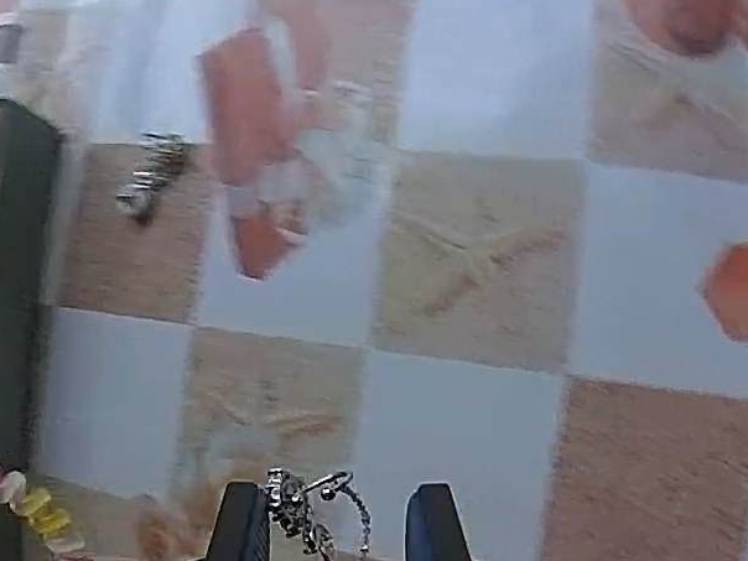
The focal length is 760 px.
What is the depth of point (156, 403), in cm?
26.9
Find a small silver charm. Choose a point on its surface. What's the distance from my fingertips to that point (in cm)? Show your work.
Where the fingertips would meet: at (339, 528), depth ≈ 12.9 cm
Small silver charm: at (170, 152), depth ≈ 27.9 cm
Ahead = object depth - fingertip depth = 27.9 - 12.9 = 15.0 cm
Right of the fingertips ≈ -6.3 cm
Down from the fingertips ≈ -9.9 cm
Straight-line distance = √(ahead² + right² + down²) = √(15.0² + (-6.3)² + (-9.9)²) = 19.0 cm
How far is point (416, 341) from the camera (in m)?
0.242
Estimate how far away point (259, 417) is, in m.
0.256
